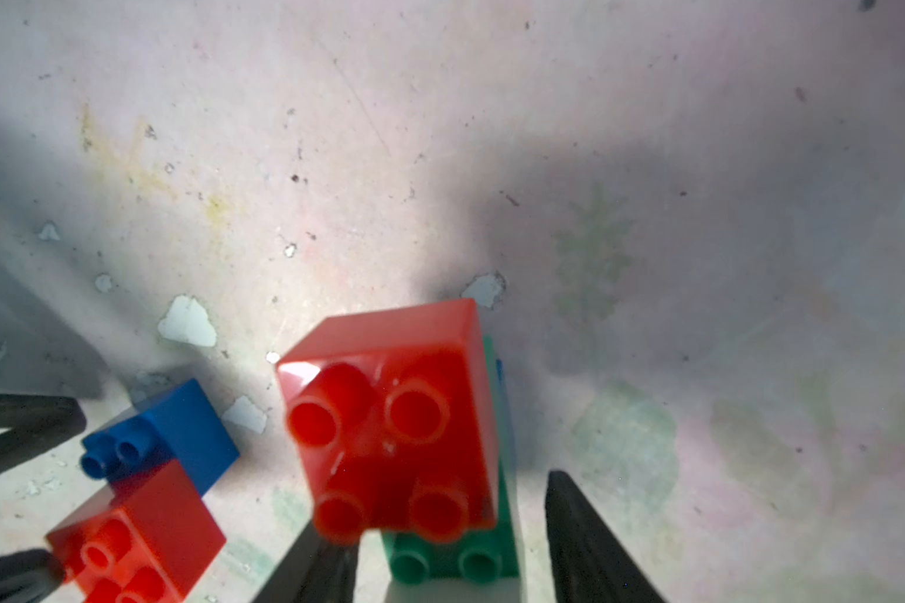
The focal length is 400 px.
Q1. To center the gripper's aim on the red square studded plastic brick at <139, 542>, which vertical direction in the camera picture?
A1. Down

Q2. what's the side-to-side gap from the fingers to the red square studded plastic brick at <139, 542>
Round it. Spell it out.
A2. Eight centimetres to the left

